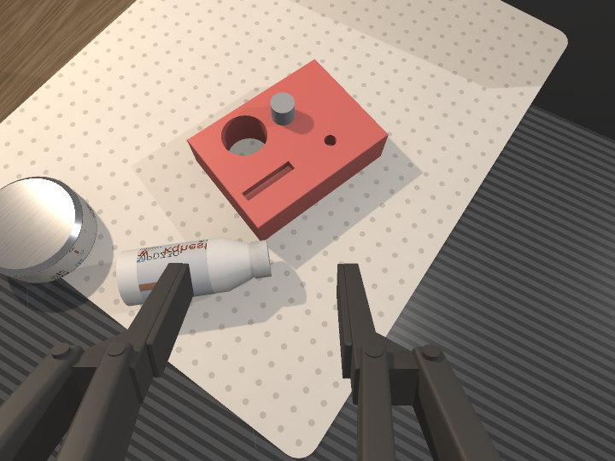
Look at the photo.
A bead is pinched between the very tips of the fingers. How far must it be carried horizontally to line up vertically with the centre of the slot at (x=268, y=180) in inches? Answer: 4.8
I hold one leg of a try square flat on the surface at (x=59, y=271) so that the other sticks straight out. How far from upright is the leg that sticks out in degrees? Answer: 90
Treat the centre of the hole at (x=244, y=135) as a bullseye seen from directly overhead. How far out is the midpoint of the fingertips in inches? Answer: 6.6
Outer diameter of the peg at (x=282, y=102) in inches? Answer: 0.8
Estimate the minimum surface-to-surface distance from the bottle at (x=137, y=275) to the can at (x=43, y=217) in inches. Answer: 1.5
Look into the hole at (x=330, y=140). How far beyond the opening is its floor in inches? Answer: 0.6
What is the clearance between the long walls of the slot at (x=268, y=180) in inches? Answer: 0.4
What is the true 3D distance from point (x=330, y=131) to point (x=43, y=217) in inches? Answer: 9.6
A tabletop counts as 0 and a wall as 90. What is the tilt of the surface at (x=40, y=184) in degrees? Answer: 0
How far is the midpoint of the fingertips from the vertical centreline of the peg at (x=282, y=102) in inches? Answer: 7.3
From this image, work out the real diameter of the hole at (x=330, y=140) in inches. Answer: 0.4
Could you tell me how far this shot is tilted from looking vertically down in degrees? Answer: 20
